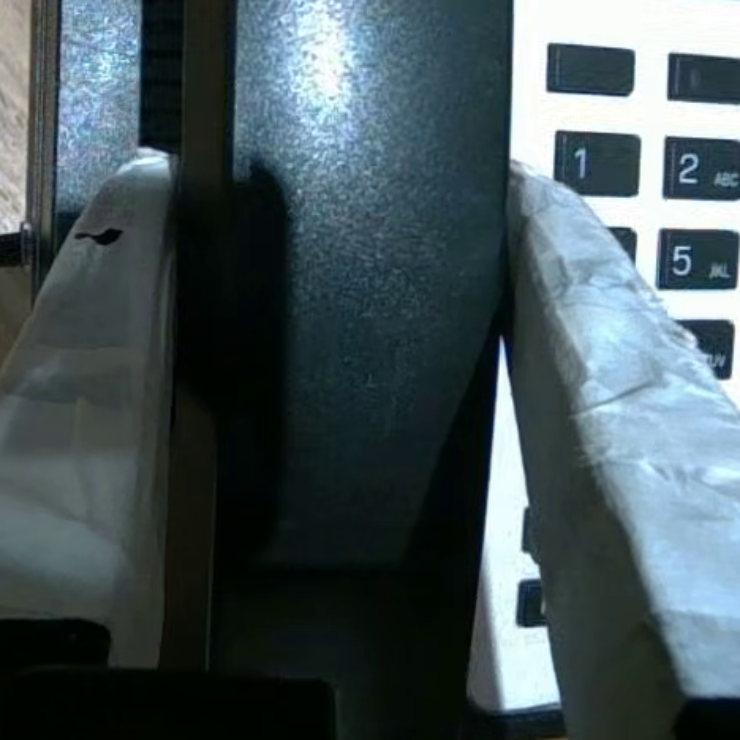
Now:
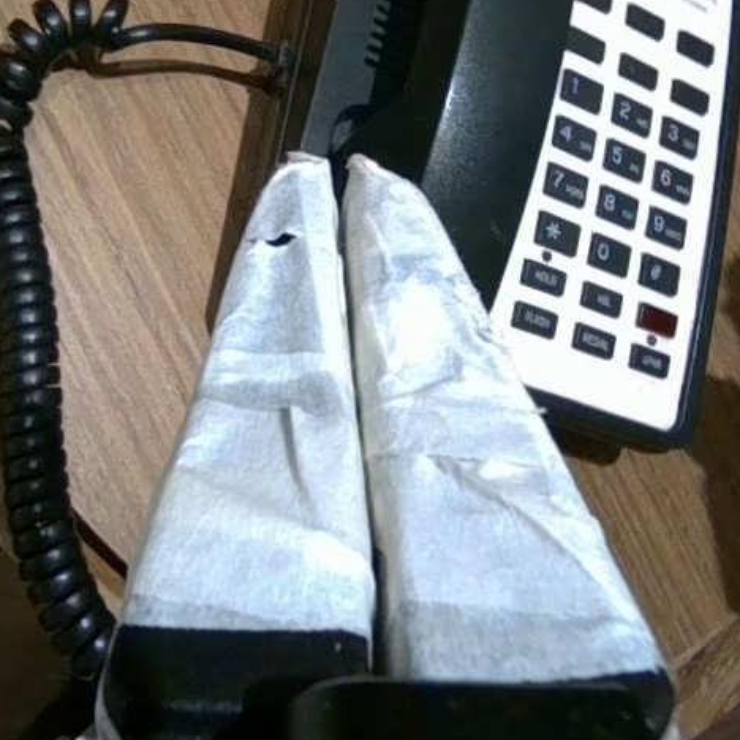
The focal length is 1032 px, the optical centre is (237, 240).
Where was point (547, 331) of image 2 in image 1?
hidden
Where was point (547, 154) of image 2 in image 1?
hidden
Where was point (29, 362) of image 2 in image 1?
out of view
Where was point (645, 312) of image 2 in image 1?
out of view
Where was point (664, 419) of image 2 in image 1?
out of view
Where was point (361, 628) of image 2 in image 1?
on the gripper
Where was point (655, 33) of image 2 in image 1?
out of view
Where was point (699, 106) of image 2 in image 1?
out of view
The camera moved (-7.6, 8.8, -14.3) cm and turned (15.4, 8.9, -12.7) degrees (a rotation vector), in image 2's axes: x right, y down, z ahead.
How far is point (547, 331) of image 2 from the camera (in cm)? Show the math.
In image 1: hidden, so can't triangulate
Depth ≈ 29.6 cm
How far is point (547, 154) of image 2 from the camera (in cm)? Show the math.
In image 1: hidden, so can't triangulate
Depth ≈ 30.4 cm
